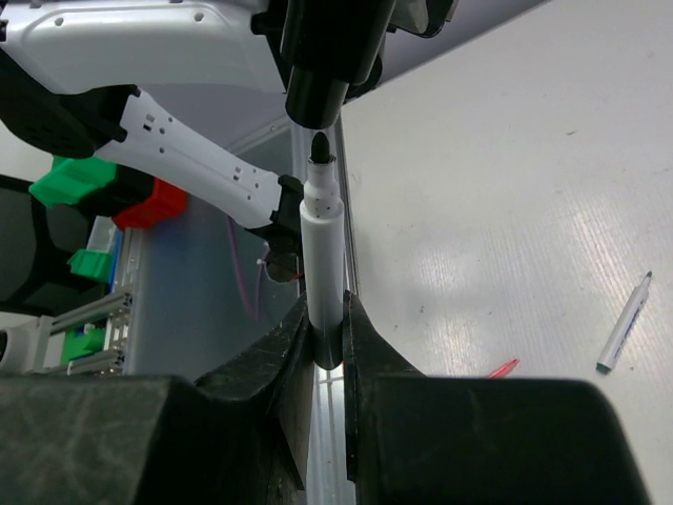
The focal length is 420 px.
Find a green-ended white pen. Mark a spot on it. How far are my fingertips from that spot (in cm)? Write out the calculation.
Where the fingertips would meet: pixel (329, 301), depth ≈ 14.9 cm
Green-ended white pen: pixel (608, 357), depth ≈ 40.0 cm
Forward = object depth - fingertip depth = 40.0 - 14.9 = 25.1 cm
Right of the fingertips ≈ 26.3 cm
Down from the fingertips ≈ 8.6 cm
Total distance = √(forward² + right² + down²) = √(25.1² + 26.3² + 8.6²) = 37.4 cm
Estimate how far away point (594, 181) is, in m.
0.468
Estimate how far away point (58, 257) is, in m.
1.336
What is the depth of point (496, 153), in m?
0.544
